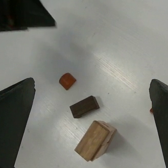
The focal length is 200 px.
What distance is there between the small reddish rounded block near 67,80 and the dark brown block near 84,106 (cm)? 8.5cm
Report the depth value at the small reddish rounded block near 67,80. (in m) 0.505m
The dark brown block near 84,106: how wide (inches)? 1.2in
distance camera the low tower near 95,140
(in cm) 33.0cm
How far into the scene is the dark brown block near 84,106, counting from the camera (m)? 0.458m
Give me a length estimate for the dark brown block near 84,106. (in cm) 6.3cm
